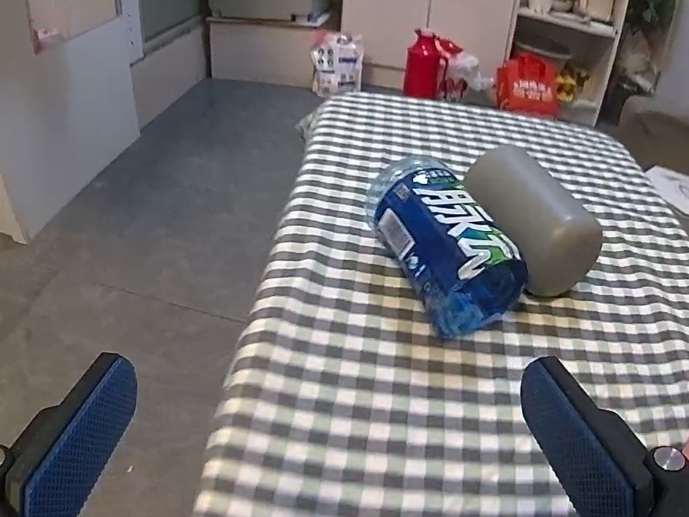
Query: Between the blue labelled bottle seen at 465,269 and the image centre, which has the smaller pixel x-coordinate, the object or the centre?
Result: the centre
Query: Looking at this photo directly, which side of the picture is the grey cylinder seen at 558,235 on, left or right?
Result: right
